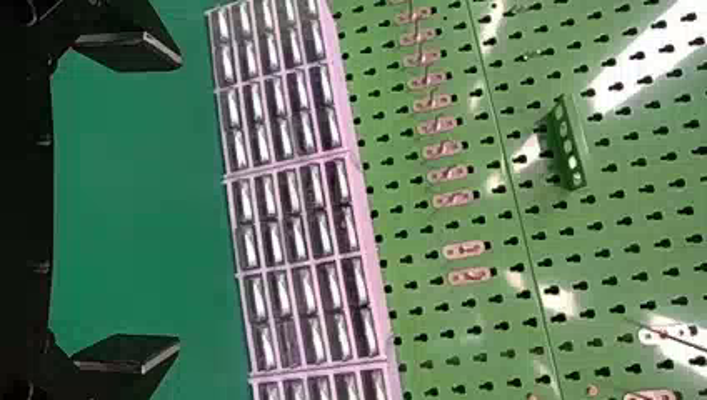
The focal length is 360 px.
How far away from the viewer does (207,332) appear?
1.654 ft

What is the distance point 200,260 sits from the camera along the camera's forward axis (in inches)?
20.43

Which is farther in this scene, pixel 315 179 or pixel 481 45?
pixel 481 45

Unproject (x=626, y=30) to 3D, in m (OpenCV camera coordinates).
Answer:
(0.516, -0.329, 0.678)

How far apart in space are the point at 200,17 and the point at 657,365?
3.331 feet

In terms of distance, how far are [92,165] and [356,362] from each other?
0.437 m

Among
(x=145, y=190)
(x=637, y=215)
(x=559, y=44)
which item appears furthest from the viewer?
(x=559, y=44)

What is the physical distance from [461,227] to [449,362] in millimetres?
255

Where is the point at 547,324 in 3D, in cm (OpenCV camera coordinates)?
(34.8, 21.9, 64.7)

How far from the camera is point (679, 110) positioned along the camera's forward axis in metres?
0.645

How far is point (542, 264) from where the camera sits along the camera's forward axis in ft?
2.172

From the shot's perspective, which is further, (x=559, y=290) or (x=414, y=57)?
(x=414, y=57)

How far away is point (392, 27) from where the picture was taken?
0.763 metres

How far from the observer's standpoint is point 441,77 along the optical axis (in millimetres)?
732

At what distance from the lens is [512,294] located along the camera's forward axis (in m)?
0.662

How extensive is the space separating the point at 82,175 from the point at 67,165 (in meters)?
0.017

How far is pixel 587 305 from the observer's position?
637 mm

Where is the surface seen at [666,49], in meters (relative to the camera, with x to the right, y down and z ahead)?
(0.582, -0.288, 0.667)

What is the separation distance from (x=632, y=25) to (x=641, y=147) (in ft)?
0.778

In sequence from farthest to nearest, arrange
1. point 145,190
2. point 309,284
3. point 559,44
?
point 559,44
point 309,284
point 145,190

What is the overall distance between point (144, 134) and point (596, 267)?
0.753 meters

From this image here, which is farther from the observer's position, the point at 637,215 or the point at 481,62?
the point at 481,62

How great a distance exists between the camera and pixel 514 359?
649mm
